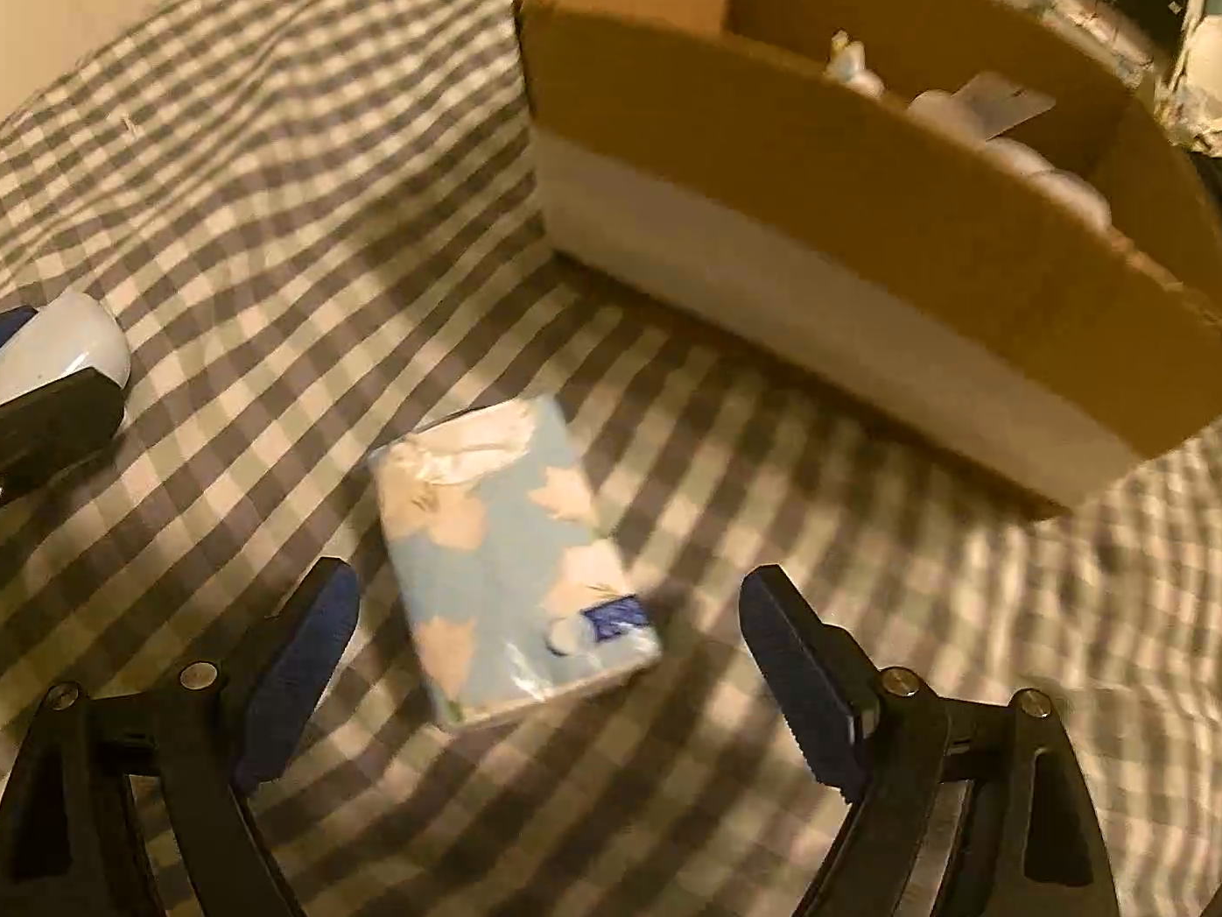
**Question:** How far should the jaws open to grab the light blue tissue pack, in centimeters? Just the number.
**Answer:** 4.8

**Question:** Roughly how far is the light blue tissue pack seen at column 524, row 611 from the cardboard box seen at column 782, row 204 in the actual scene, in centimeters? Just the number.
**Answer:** 10.6

